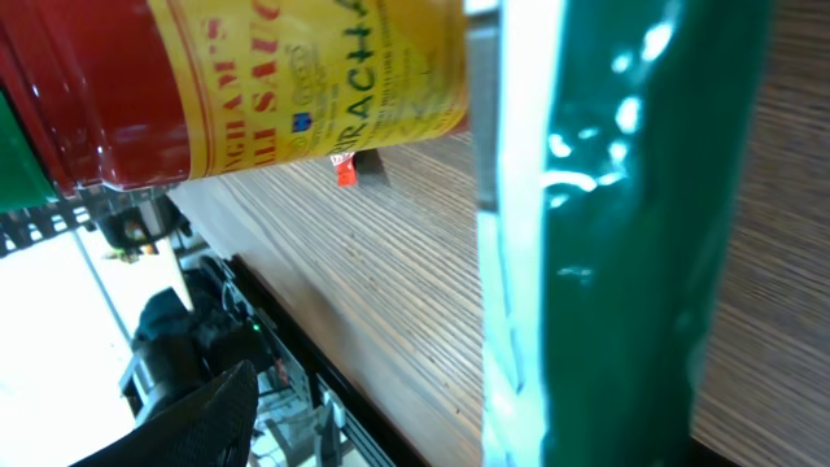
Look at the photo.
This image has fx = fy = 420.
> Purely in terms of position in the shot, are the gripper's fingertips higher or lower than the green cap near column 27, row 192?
Lower
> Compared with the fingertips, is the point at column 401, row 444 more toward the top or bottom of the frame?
Bottom
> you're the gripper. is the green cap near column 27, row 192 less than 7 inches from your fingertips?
Yes
